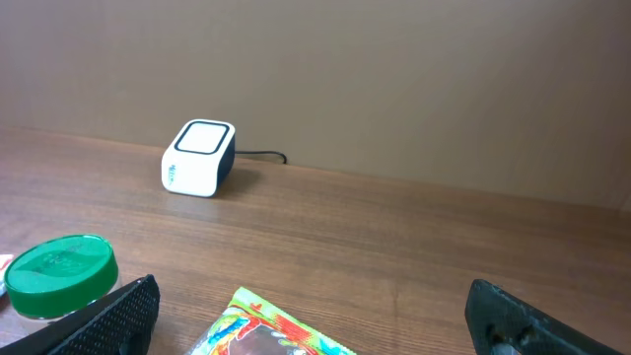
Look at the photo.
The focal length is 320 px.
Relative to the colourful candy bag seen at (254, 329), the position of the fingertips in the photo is higher.
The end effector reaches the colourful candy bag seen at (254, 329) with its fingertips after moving 46 millimetres to the left, 143 millimetres down and 106 millimetres forward.
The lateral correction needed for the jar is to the left.
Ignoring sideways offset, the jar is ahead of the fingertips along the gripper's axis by 100 millimetres.
